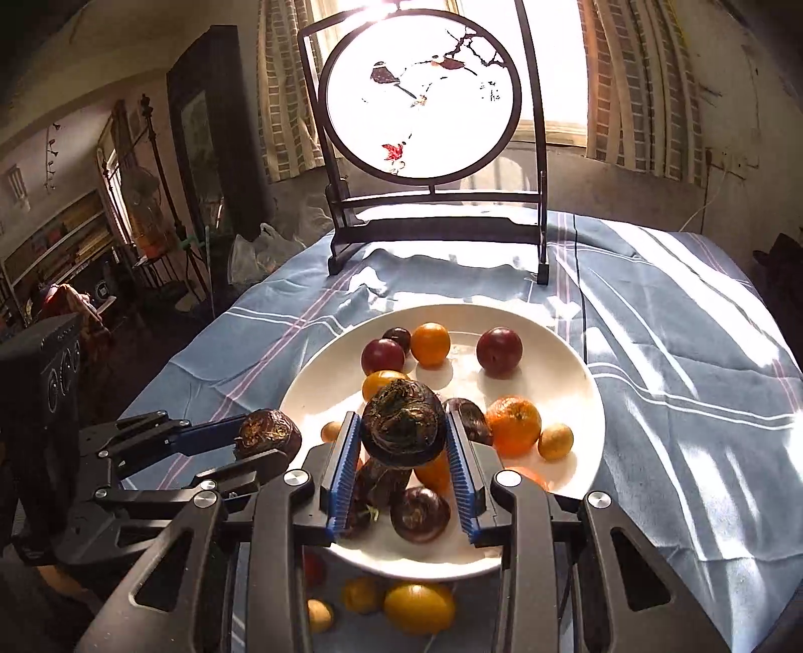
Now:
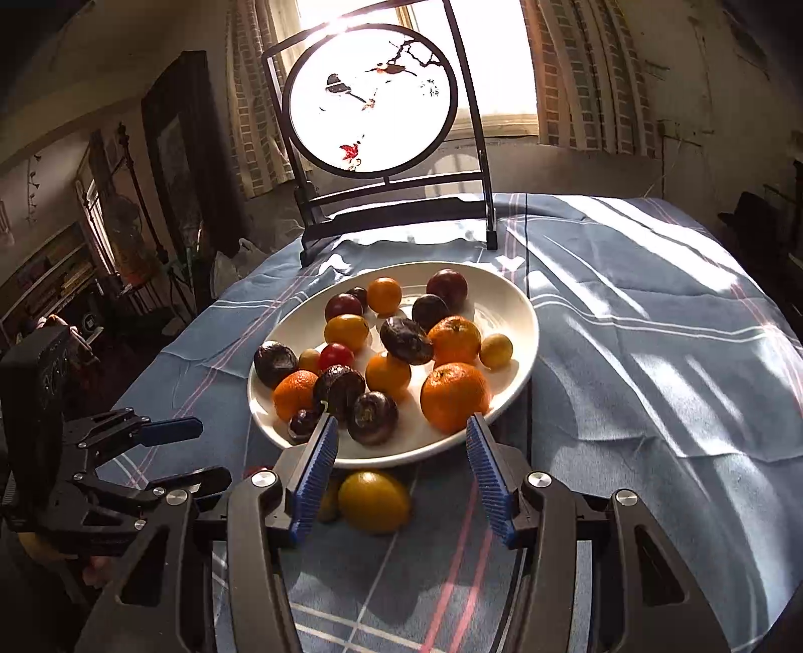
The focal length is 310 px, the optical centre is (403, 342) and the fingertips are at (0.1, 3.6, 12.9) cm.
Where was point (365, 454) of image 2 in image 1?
[412, 551]
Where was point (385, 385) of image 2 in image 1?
[436, 479]
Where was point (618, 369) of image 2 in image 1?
[665, 463]
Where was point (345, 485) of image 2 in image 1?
[392, 595]
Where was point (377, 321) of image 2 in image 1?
[419, 369]
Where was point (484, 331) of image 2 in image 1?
[543, 415]
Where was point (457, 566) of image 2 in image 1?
out of view
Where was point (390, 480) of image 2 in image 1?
[438, 592]
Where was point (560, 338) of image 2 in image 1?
[617, 423]
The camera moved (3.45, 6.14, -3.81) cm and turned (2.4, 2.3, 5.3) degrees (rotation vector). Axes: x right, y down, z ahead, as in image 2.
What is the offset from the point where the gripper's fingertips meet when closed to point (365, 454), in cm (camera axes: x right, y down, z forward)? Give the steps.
Match in image 1: (412, 551)
Lens distortion: too large to triangulate
Depth by eye ≈ 19.7 cm
Right of the camera ≈ -2.6 cm
Down from the camera ≈ 7.5 cm
From the fingertips = (right, down, depth) − fingertips = (-2.6, 7.5, 19.7) − (0.1, 3.6, 12.9) = (-2.7, 3.9, 6.8) cm
Between the fingers? no
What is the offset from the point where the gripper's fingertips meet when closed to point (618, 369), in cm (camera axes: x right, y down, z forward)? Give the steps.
Match in image 1: (665, 463)
Lens distortion: too large to triangulate
Depth by eye ≈ 20.2 cm
Right of the camera ≈ 17.1 cm
Down from the camera ≈ 2.2 cm
From the fingertips = (right, down, depth) − fingertips = (17.1, 2.2, 20.2) − (0.1, 3.6, 12.9) = (17.0, -1.4, 7.3) cm
Between the fingers? no
